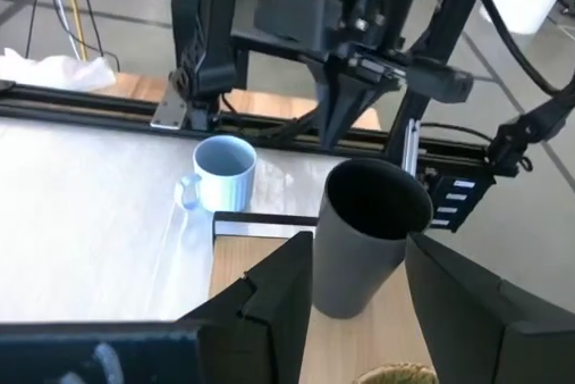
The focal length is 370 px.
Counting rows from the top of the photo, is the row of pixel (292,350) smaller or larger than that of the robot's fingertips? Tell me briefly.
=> The row number is larger for pixel (292,350).
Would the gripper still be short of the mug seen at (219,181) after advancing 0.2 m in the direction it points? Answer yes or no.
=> yes
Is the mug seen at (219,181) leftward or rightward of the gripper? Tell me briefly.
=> The mug seen at (219,181) lies to the gripper's left.
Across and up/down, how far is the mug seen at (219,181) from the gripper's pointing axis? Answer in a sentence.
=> The gripper should go 0.158 m to the left and 0.113 m down.
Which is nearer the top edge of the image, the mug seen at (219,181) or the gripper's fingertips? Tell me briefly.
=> The mug seen at (219,181) is nearer the top of the image than the gripper's fingertips.
